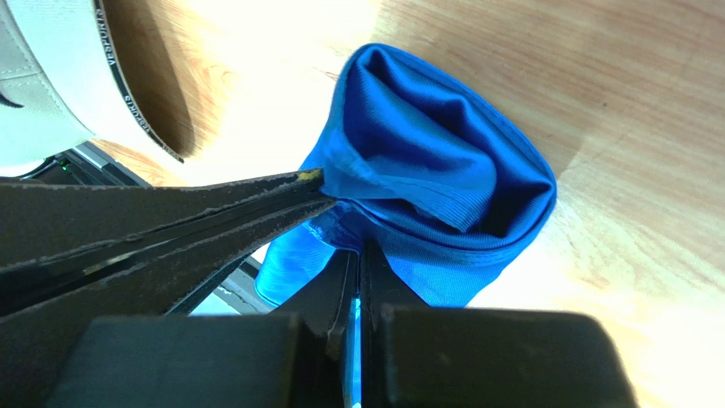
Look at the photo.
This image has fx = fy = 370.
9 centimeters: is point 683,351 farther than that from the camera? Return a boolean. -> True
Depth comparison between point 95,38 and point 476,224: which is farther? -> Point 95,38
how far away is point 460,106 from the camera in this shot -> ~10.6 centimeters
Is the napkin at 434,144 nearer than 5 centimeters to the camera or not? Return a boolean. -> False
